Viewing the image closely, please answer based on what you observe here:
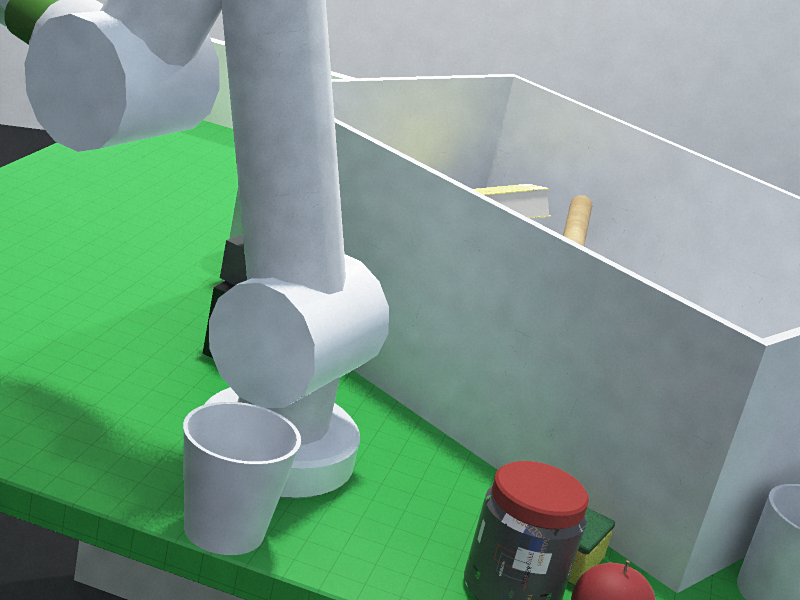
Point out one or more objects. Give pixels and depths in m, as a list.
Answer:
- jar (527, 534): 0.904 m

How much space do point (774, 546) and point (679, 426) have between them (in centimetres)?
12.0

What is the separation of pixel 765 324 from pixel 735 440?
431 mm

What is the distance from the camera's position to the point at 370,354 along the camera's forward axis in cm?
104.4

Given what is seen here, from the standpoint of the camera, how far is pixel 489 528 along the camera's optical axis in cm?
92.3

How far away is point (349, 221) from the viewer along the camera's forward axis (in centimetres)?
122.0

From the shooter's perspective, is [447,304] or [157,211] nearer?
[447,304]

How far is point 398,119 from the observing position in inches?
56.92

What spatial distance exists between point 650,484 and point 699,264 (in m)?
0.454

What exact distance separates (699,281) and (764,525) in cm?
45.0

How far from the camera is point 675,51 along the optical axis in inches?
185.97

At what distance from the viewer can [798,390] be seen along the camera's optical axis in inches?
39.63

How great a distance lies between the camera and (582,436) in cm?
105.7

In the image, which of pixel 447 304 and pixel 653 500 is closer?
pixel 653 500

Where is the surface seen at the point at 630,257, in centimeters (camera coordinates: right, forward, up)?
(26.3, 147.3, 4.9)

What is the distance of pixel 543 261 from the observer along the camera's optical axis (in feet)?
3.480

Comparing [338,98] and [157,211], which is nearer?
[338,98]

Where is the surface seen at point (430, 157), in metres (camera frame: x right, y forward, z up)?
(0.036, 1.512, 0.167)
